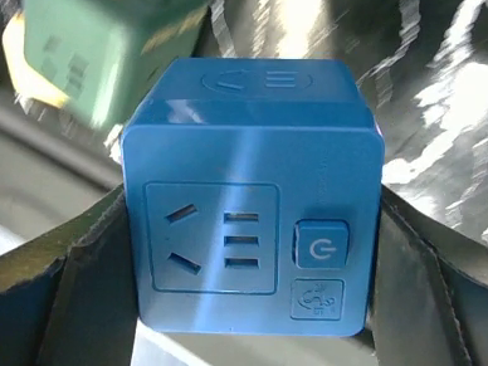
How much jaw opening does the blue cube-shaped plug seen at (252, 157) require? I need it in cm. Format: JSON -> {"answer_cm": 5.6}
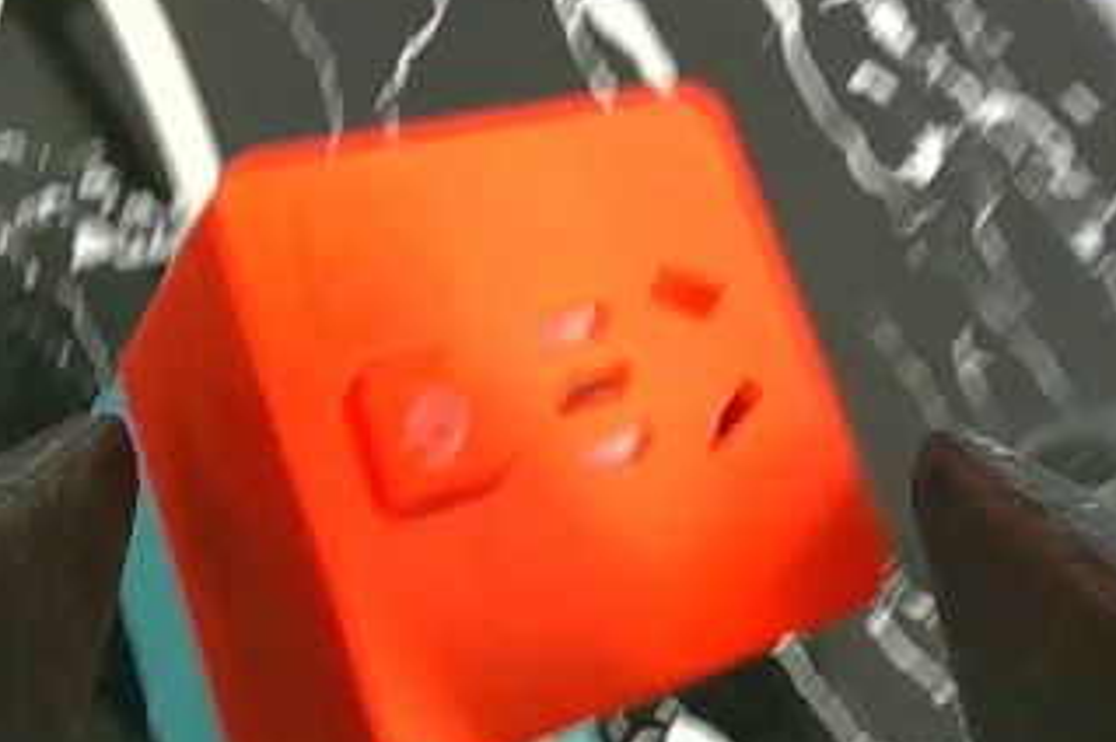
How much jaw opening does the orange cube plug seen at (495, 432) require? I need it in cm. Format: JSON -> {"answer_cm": 7.5}
